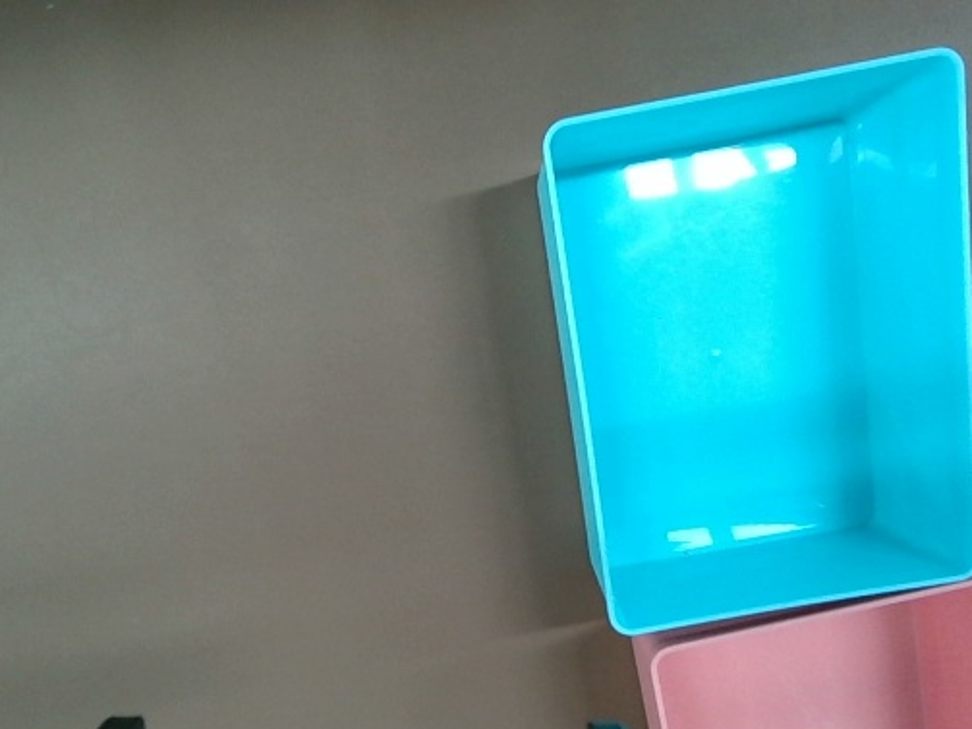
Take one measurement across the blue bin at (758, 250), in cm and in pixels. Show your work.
Actual size ≈ 31.9 cm
Edge pixels: (744, 86), (818, 601)
Size in pixels = √((818 − 744)² + (601 − 86)²) = 520 px
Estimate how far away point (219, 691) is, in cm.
60.3
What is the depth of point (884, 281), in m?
0.515
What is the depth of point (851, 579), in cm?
49.0
